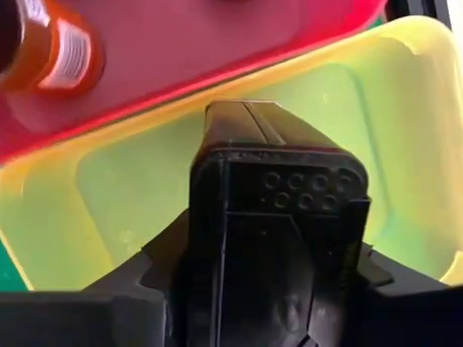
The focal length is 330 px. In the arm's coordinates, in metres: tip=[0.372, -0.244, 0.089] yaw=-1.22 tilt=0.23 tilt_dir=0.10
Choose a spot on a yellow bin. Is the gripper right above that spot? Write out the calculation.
Yellow bin: at (393, 133)
Where the gripper would land: (246, 222)
Offset right in the image ≈ 0.087 m
Offset up in the image ≈ 0.027 m
Image right, in the arm's axes = (cos(yaw), sin(yaw)) = (cos(-1.22), sin(-1.22)) = (0.344, -0.939)
Image up, in the arm's axes = (-sin(yaw), cos(yaw)) = (0.939, 0.344)
Move = offset right * image right + offset up * image up = 0.087 * (0.344, -0.939) + 0.027 * (0.939, 0.344) = (0.055, -0.072) m
Goal = tip + move = (0.372, -0.244) + (0.055, -0.072) = (0.427, -0.316) m
Distance to move = sqrt(0.055^2 + (-0.072)^2) = 0.091 m
Lined up (within 0.02 m)? 0.091 >= 0.02, so no
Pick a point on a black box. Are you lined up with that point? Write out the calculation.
Black box: at (235, 148)
Where the gripper would land: (246, 222)
Offset right in the image ≈ -0.009 m
Offset up in the image ≈ 0.028 m
Image right, in the arm's axes = (cos(yaw), sin(yaw)) = (cos(-1.22), sin(-1.22)) = (0.344, -0.939)
Image up, in the arm's axes = (-sin(yaw), cos(yaw)) = (0.939, 0.344)
Move = offset right * image right + offset up * image up = -0.009 * (0.344, -0.939) + 0.028 * (0.939, 0.344) = (0.023, 0.018) m
Goal = tip + move = (0.372, -0.244) + (0.023, 0.018) = (0.395, -0.226) m
Distance to move = sqrt(0.023^2 + 0.018^2) = 0.029 m
Lined up (within 0.02 m)? 0.029 >= 0.02, so no
